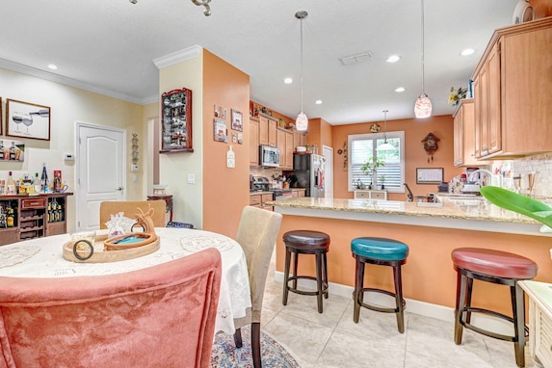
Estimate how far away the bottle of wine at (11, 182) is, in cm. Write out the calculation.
Endpoints: (10, 170), (11, 193)
Physical span ≈ 29.6 cm
Apparent span = √((11 - 10)² + (193 - 170)²) = 23 px
Focal length ≈ 270 px
Distance from the camera = focal length · physical span / apparent span = 270 · 29.6 / 23 = 347.5 cm
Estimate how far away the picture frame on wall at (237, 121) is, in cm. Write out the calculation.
Endpoints: (236, 110), (236, 131)
Physical span ≈ 29.5 cm
Apparent span = 131 - 110 = 21 px
Distance from the camera = focal length · physical span / apparent span = 270 · 29.5 / 21 = 379.3 cm
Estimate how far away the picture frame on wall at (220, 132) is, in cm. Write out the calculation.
Endpoints: (220, 119), (220, 142)
Physical span ≈ 29.2 cm
Apparent span = 142 - 119 = 23 px
Distance from the camera = focal length · physical span / apparent span = 270 · 29.2 / 23 = 342.8 cm
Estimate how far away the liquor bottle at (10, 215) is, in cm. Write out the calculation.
Endpoints: (10, 206), (10, 227)
Physical span ≈ 25.2 cm
Apparent span = 227 - 206 = 21 px
Distance from the camera = focal length · physical span / apparent span = 270 · 25.2 / 21 = 324.0 cm
